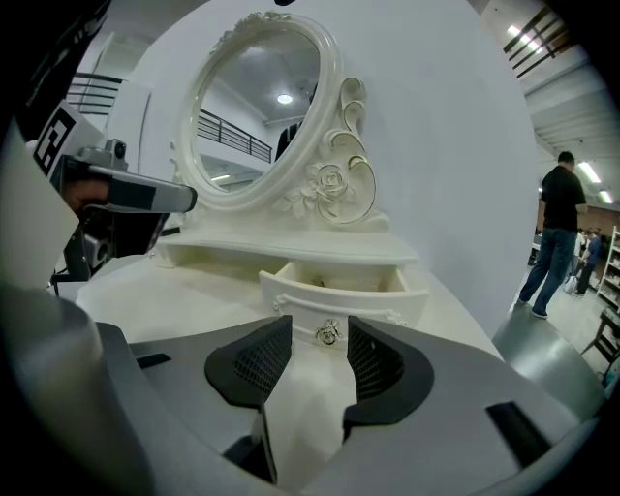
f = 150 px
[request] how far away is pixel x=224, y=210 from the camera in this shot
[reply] 331 mm
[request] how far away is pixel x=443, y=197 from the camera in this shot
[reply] 230 mm
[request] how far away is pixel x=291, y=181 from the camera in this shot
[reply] 279 mm
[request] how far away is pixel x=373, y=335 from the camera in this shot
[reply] 75 mm
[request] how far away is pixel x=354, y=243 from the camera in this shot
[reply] 211 mm
